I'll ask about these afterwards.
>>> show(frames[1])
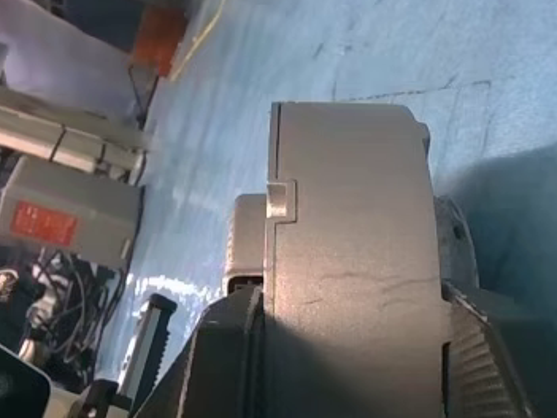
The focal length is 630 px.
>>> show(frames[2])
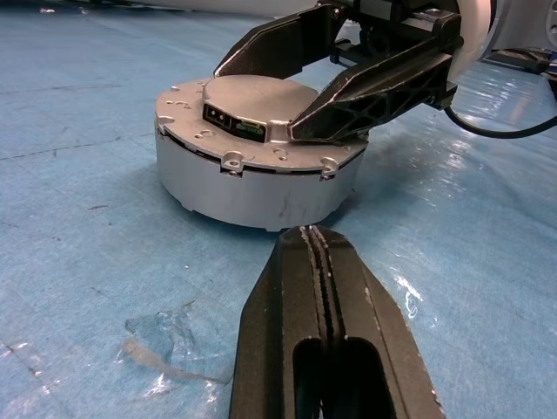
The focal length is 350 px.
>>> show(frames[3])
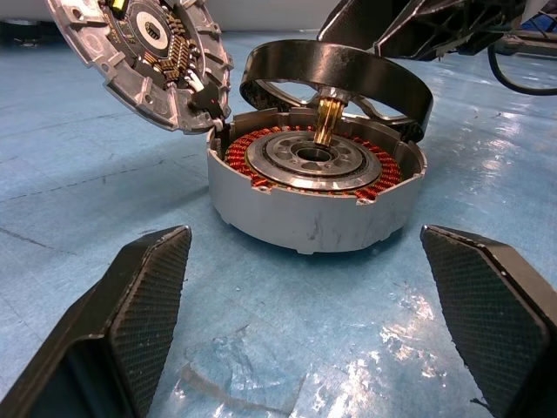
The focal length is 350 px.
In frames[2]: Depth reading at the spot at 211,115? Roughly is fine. 13 cm
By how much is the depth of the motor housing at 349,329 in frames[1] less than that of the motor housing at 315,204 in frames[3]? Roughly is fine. 3 cm
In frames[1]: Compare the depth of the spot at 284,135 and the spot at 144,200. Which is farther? the spot at 144,200
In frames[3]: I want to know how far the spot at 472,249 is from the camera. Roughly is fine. 8 cm
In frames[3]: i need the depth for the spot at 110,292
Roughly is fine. 7 cm
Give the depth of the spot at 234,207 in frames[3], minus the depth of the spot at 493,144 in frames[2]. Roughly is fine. -17 cm
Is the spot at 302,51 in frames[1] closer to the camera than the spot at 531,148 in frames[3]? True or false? false
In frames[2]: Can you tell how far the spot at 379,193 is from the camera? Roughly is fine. 19 cm
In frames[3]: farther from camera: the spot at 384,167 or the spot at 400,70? the spot at 384,167
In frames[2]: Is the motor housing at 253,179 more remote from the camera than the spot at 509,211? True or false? false
